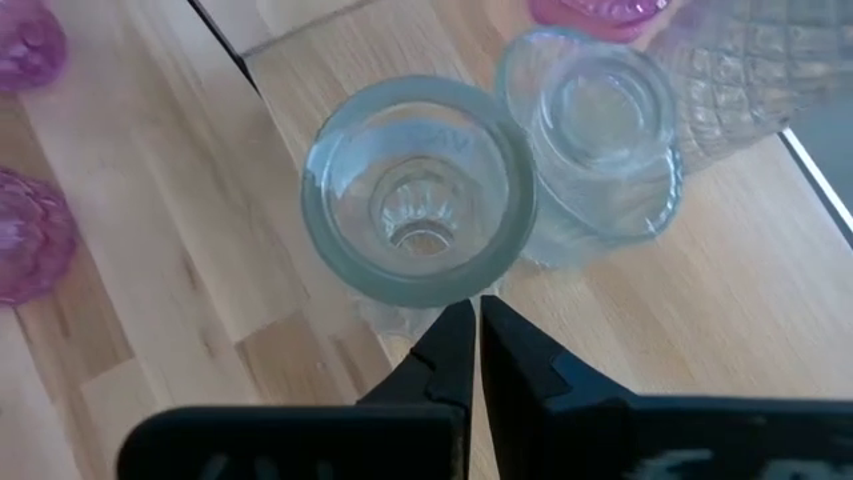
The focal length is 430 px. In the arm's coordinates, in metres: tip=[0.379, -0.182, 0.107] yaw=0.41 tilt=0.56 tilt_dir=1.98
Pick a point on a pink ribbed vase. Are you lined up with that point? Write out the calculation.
Pink ribbed vase: at (603, 20)
Where the gripper would land: (457, 322)
Gap right in the picture ≈ 0.057 m
Gap up in the picture ≈ 0.120 m
Picture right, in the arm's axes = (cos(yaw), sin(yaw)) = (cos(0.41), sin(0.41)) = (0.917, 0.399)
Picture up, in the arm's axes = (-sin(yaw), cos(yaw)) = (-0.399, 0.917)
Move = gap right × picture right + gap up × picture up = 0.057 × (0.917, 0.399) + 0.120 × (-0.399, 0.917) = (0.004, 0.133) m
Goal = tip + move = (0.379, -0.182) + (0.004, 0.133) = (0.383, -0.049) m
Distance to move = √(0.004² + 0.133²) = 0.133 m
Lined up (within 0.02 m)? 0.133 ≥ 0.02, so no
